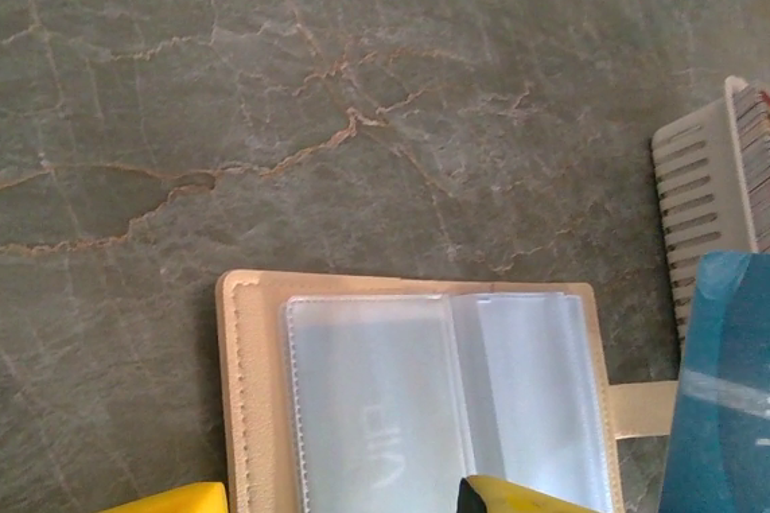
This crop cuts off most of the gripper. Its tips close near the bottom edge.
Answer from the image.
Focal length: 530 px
Operator: Relative to my gripper, is the blue credit card near x=715, y=497 on the left or the right?
Options: left | right
Robot: right
Operator: In the direction the gripper is pointing, how far off is the blue credit card near x=715, y=497? [mm]
Robot: 21 millimetres
